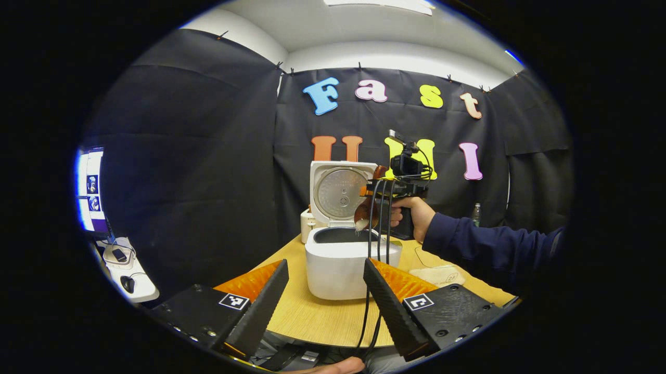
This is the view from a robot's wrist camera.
Along the camera's viewing axis, the white rice cooker at x=346, y=262 is 28.5 centimetres out.
Depth-wise, pixel x=460, y=174 exceeds pixel x=353, y=210 by 24.9 centimetres.
From the viewpoint of this photo, pixel x=314, y=213 is 55.0 centimetres away.
